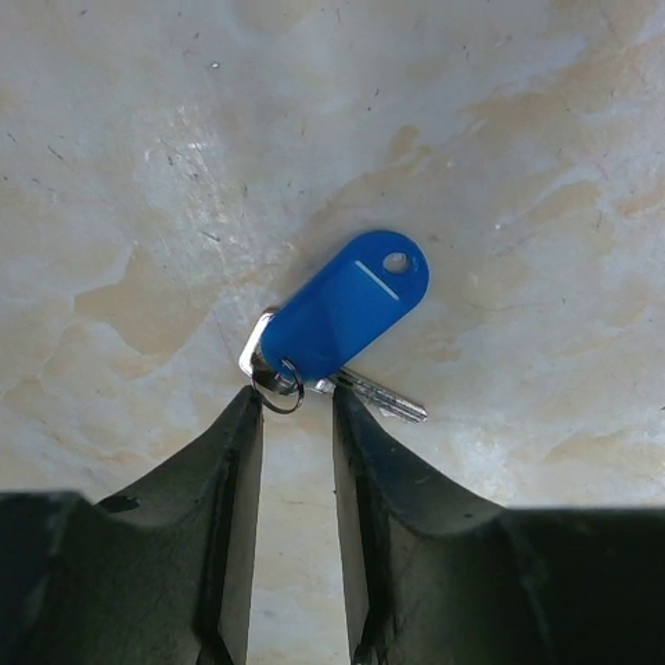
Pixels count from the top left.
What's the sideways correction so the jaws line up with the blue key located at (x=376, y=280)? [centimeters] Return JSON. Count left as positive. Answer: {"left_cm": -1.8}
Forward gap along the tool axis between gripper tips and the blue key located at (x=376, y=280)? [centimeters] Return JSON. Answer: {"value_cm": 0.9}
